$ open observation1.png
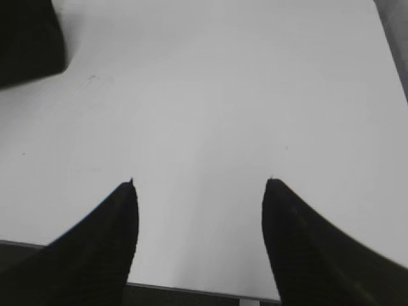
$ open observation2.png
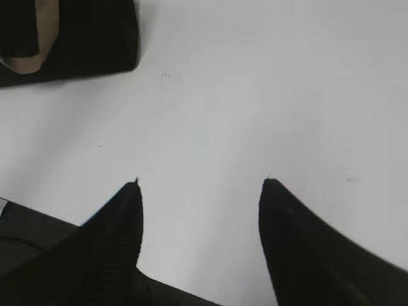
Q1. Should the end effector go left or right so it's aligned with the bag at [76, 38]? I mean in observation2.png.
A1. left

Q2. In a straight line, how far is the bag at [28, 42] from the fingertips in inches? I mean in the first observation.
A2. 16

